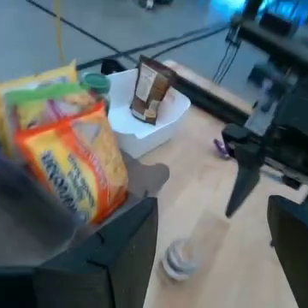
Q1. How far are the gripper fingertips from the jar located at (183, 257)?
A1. Approximately 21.9 cm.

